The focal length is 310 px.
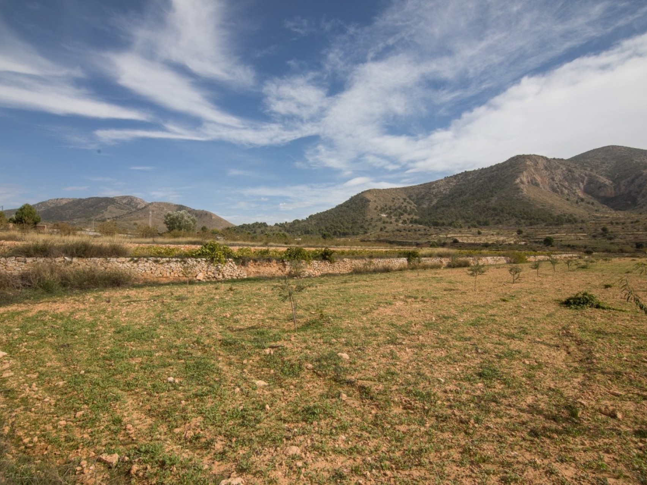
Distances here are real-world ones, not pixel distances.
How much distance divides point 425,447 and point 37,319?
33.0ft

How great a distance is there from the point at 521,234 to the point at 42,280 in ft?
212

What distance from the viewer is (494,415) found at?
13.2 ft

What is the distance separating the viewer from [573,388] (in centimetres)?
478

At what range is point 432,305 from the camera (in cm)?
1108

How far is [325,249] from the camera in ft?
79.6

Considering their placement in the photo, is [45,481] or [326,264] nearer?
[45,481]

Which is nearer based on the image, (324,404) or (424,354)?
(324,404)

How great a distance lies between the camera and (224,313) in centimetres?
944

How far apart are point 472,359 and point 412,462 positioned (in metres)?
3.32

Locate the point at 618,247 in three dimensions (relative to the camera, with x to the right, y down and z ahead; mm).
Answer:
(37359, 702, 40756)

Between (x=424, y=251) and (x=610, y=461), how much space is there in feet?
102

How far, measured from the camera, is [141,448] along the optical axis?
3244 millimetres

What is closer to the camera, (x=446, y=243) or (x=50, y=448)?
(x=50, y=448)

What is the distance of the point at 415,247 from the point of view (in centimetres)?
4074

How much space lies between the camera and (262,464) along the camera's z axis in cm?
307

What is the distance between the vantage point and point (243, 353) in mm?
6122

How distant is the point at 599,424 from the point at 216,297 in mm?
11116

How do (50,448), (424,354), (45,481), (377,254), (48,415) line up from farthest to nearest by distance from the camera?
(377,254) → (424,354) → (48,415) → (50,448) → (45,481)

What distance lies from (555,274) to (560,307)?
14.0m

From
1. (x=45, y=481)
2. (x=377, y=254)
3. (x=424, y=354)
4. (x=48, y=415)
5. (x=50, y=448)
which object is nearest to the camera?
(x=45, y=481)

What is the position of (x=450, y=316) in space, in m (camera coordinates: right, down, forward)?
(3.73, 2.21, 9.23)

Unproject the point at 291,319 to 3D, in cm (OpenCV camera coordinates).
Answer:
(-96, 225, 891)
